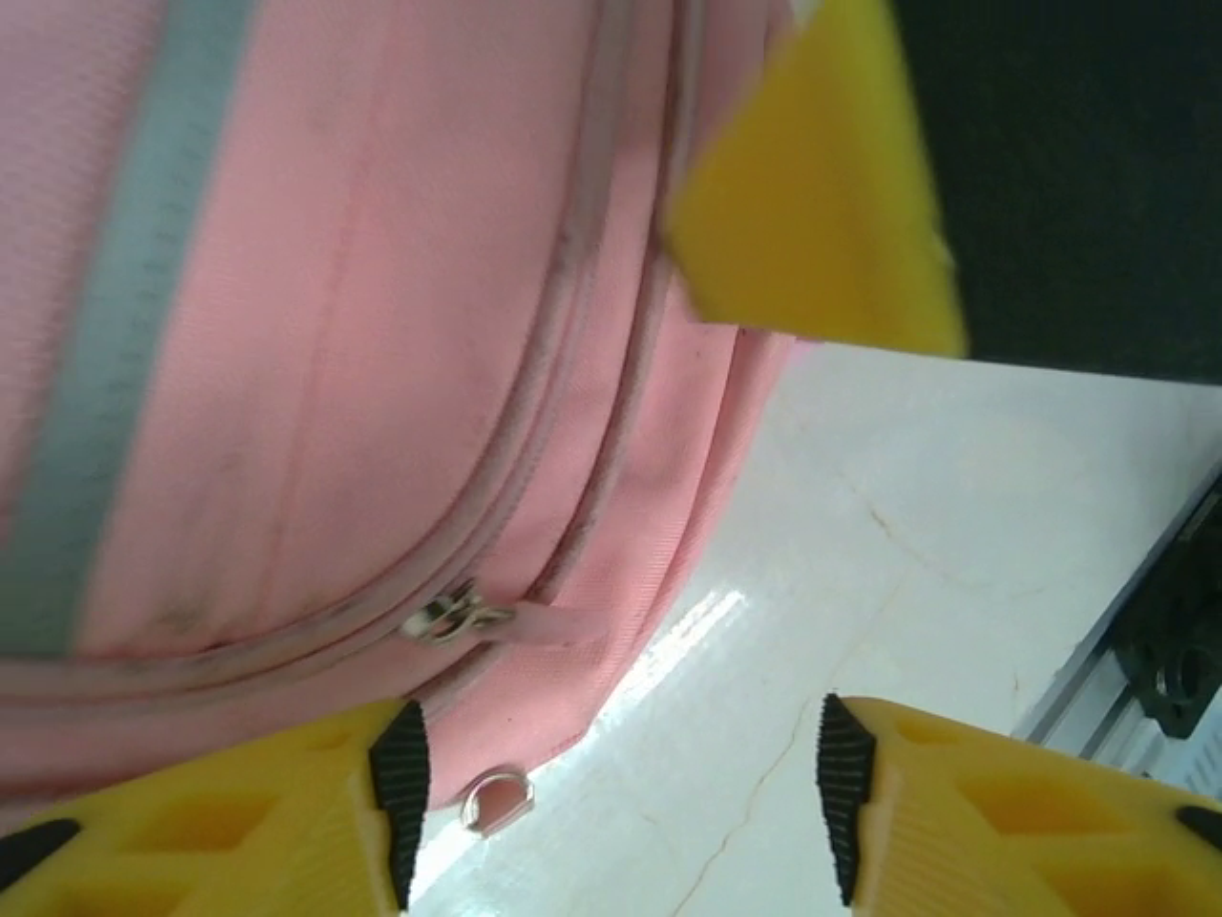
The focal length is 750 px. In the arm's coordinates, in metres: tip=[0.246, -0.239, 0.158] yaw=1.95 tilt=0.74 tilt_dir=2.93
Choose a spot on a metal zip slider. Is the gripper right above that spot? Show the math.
Metal zip slider: at (455, 616)
Spot straight below the gripper: (502, 685)
Offset right in the picture ≈ -0.011 m
Offset up in the picture ≈ 0.013 m
Picture right, in the arm's axes = (cos(yaw), sin(yaw)) = (cos(1.95), sin(1.95)) = (-0.370, 0.929)
Picture up, in the arm's axes = (-sin(yaw), cos(yaw)) = (-0.929, -0.370)
Move = offset right × picture right + offset up × picture up = -0.011 × (-0.370, 0.929) + 0.013 × (-0.929, -0.370) = (-0.008, -0.015) m
New position = tip + move = (0.246, -0.239) + (-0.008, -0.015) = (0.238, -0.254) m
Length of the move = √((-0.008)² + (-0.015)²) = 0.017 m
Lined up (within 0.02 m)? 0.017 < 0.02, so yes
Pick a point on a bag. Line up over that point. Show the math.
Bag: at (325, 344)
Spot straight below the gripper: (502, 685)
Offset right in the picture ≈ -0.035 m
Offset up in the picture ≈ 0.054 m
Picture right, in the arm's axes = (cos(yaw), sin(yaw)) = (cos(1.95), sin(1.95)) = (-0.370, 0.929)
Picture up, in the arm's axes = (-sin(yaw), cos(yaw)) = (-0.929, -0.370)
Move = offset right × picture right + offset up × picture up = -0.035 × (-0.370, 0.929) + 0.054 × (-0.929, -0.370) = (-0.037, -0.052) m
New position = tip + move = (0.246, -0.239) + (-0.037, -0.052) = (0.209, -0.291) m
Length of the move = √((-0.037)² + (-0.052)²) = 0.064 m
Lined up already (within 0.02 m)? 0.064 ≥ 0.02, so no
